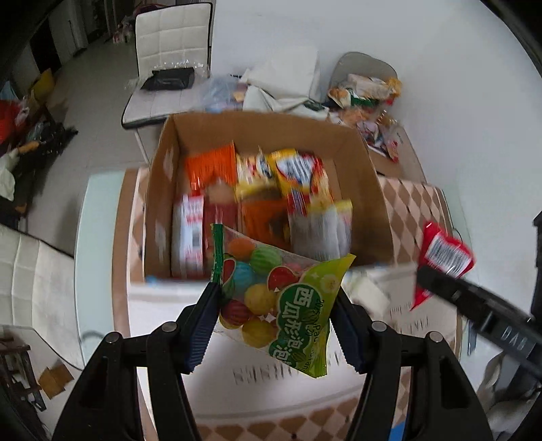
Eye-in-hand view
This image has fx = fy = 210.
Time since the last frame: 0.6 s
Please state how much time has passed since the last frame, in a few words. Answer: 0.6 seconds
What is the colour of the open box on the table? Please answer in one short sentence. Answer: The open box is brown.
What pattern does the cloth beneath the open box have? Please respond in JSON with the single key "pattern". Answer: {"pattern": "diamonds"}
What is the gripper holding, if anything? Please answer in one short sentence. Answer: The gripper is holding a shiny packet with green edges and a picture of colourful round pieces on it.
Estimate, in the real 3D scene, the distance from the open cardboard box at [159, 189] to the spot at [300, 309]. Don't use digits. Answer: Ten inches.
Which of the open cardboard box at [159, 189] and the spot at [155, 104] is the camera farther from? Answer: The spot at [155, 104].
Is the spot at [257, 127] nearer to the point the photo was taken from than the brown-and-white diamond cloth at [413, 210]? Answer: Yep.
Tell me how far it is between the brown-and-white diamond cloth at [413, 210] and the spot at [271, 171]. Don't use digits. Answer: Fifteen inches.
